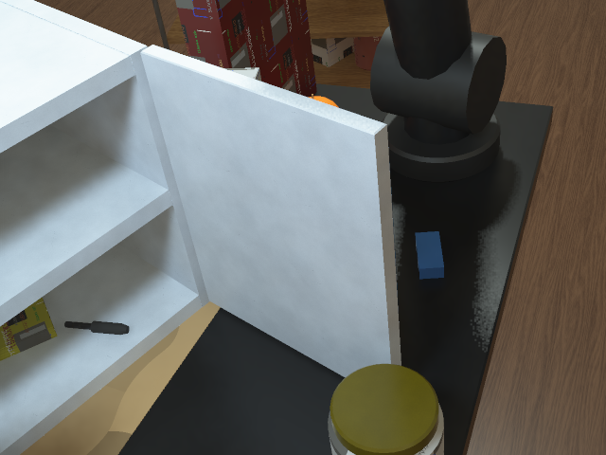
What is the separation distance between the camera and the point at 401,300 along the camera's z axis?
80.0cm

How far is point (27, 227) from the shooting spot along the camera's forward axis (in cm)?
70.8

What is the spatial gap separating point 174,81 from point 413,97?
1.099 ft

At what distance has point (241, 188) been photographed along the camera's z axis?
2.164 feet

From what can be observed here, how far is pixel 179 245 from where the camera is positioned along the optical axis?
2.548 ft

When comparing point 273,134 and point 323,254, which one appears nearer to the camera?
point 273,134

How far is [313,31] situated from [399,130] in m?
0.77

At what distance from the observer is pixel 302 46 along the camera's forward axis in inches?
41.01

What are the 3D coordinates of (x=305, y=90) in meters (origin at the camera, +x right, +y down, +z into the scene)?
(0.003, -0.181, 1.076)

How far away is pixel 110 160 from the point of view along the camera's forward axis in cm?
77.1

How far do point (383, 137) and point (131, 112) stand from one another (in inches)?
10.22

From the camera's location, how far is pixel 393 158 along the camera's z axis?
3.088 feet

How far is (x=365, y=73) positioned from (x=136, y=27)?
1.28m

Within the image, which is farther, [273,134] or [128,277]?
[128,277]

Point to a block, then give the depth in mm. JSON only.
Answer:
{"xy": [429, 255], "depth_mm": 822}

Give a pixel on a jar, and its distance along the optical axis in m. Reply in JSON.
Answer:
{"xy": [385, 413], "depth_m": 0.585}

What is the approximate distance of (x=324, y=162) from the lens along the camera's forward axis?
569 mm

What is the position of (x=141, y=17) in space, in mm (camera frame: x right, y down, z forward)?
(-568, -738, 2855)

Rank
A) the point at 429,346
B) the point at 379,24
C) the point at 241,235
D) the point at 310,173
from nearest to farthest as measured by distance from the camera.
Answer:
the point at 310,173 → the point at 241,235 → the point at 429,346 → the point at 379,24
